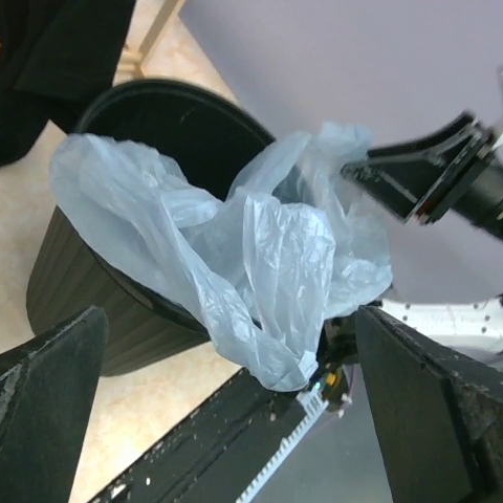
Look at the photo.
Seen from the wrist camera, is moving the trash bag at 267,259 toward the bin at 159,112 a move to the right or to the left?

Left

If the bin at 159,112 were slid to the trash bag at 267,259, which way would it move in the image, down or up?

Down

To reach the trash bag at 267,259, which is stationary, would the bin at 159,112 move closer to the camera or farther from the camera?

Closer

